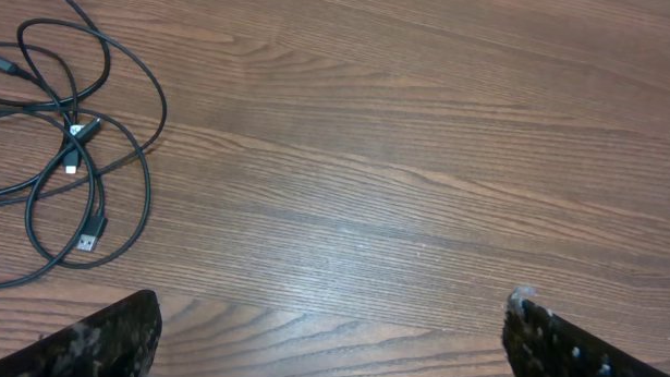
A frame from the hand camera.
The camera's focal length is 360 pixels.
Input: Tell me if the surface at (169, 154) is beyond 790 mm from the camera. (Y/N)
Output: N
Input: What distance separates the surface at (162, 215) from the surface at (342, 85)? Use millimeters. Number only.
Output: 234
Input: How far does the camera sit from the surface at (8, 116)? Use millimeters. Number only.
Output: 322
Input: How far back is the surface at (350, 62) relative to the surface at (162, 215), as seen by the camera? Use millimeters. Number only.
Output: 102
Input: Distance of the surface at (638, 260) from the lens? Use millimeters. Number only.
Output: 401
Input: Range to the surface at (657, 201)? Use millimeters. Number only.
Output: 439
Input: Depth to the surface at (342, 85), please. Use millimeters. Number only.
Output: 407
